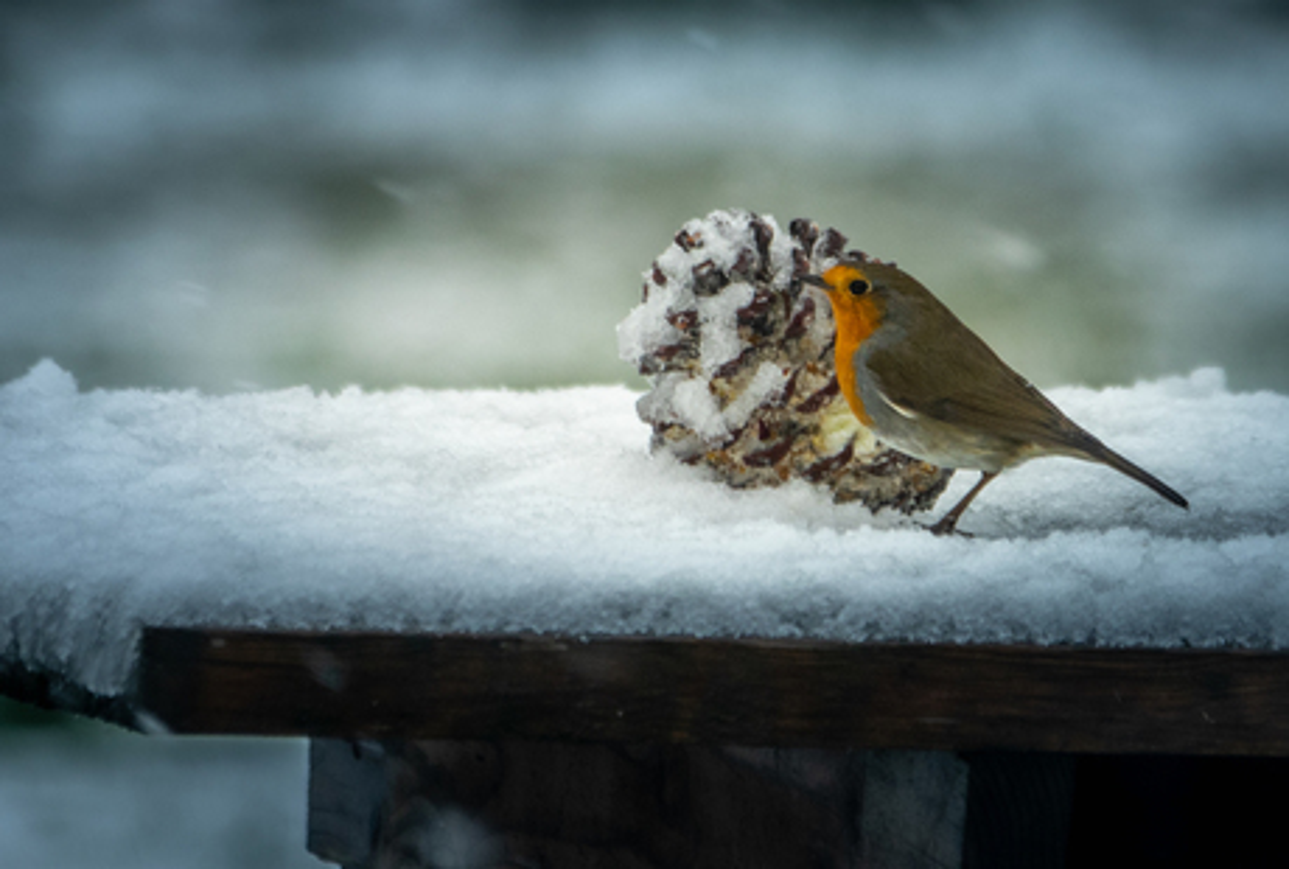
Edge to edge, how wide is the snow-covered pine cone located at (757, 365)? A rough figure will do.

87 millimetres

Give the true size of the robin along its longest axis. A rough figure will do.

132 millimetres

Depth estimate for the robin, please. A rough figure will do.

558 millimetres

